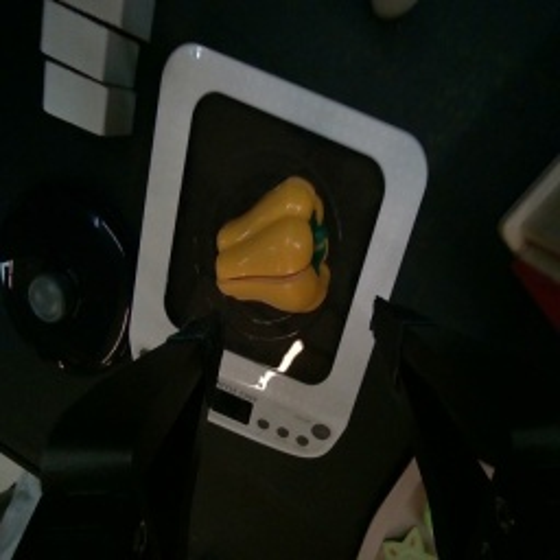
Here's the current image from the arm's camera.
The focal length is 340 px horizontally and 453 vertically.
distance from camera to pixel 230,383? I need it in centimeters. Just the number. 28.4
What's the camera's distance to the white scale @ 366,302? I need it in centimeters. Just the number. 24.9
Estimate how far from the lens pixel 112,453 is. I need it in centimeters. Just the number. 7.1
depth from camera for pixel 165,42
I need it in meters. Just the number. 0.236
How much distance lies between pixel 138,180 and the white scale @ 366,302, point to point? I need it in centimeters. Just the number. 18.4
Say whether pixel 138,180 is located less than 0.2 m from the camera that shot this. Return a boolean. False
